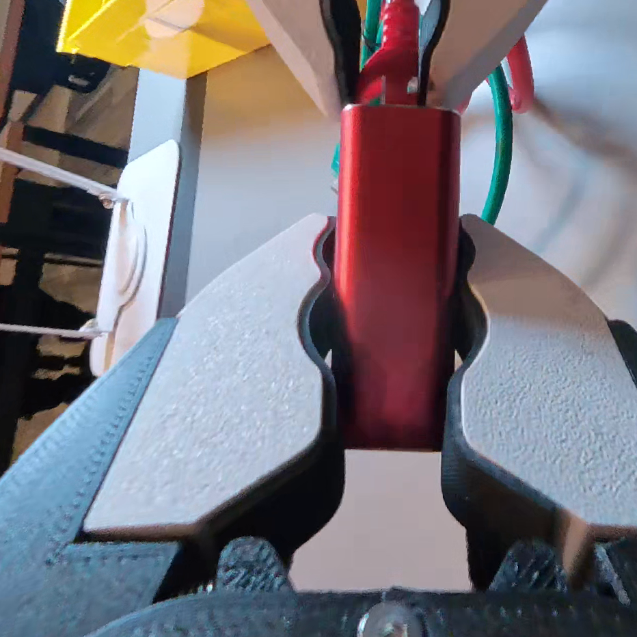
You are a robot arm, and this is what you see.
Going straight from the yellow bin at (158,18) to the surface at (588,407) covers 40 centimeters.
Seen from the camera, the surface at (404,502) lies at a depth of 25 centimeters.
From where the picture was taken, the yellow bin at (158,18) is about 37 centimeters away.
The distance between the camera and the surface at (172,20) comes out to 37 centimeters.
